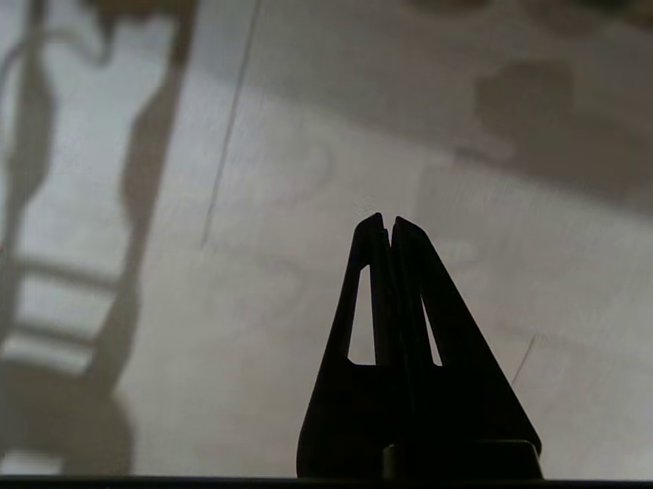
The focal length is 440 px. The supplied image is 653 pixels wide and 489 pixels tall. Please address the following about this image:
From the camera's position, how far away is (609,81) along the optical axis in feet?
0.948

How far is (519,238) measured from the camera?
1.072ft

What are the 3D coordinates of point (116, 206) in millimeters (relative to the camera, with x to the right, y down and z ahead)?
(-160, -29, 344)

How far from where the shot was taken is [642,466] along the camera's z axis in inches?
14.97

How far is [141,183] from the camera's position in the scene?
1.106ft

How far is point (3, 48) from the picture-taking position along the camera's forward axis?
1.035 feet

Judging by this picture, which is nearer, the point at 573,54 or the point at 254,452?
the point at 573,54

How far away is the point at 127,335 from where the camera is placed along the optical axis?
0.377 m

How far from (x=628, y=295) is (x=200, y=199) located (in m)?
0.346

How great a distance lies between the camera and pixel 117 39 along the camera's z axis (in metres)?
0.308

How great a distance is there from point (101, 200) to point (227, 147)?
0.108 metres

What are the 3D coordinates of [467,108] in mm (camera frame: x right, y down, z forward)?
(100, -96, 303)

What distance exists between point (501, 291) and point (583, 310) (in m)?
0.070

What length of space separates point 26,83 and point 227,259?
0.613 feet

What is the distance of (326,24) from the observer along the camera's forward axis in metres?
0.295

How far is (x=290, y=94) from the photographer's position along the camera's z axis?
31.0 cm

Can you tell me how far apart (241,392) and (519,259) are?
0.259 meters

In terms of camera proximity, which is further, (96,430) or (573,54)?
(96,430)

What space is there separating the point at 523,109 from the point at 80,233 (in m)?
0.346

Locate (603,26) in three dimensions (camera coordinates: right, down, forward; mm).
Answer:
(185, -147, 279)
